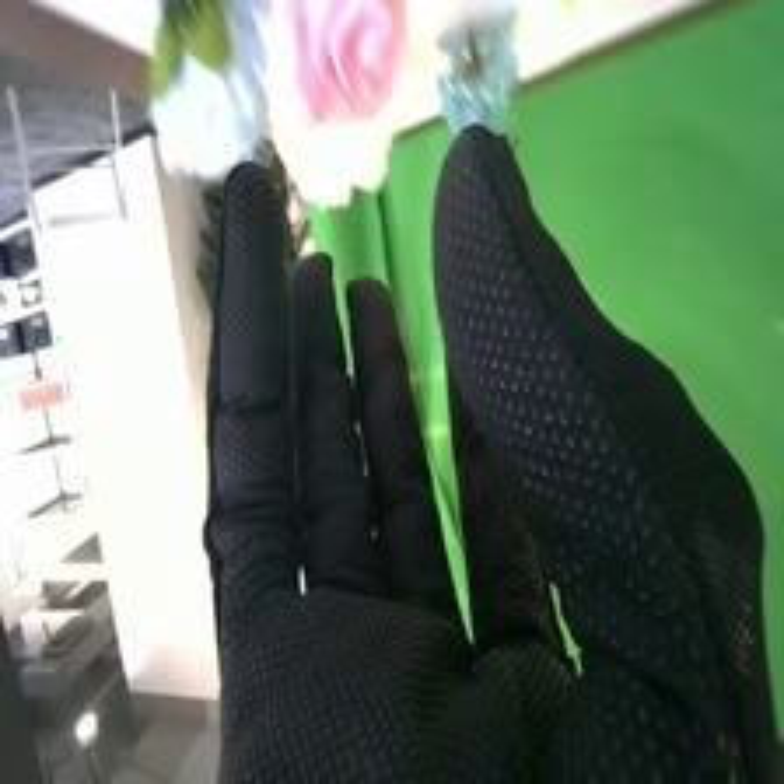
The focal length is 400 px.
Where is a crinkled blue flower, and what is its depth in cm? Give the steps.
Location: (481, 78)
Edges: (441, 75), (515, 69)
Apparent span = sqrt((515 - 441)^2 + (75 - 69)^2) = 74 px
Physical span: about 4.0 cm
Depth = focal length * physical span / apparent span = 400 * 4.0 / 74 = 21.6 cm
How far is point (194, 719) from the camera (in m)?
3.102
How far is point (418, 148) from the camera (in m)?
1.219
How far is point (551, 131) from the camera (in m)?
1.065
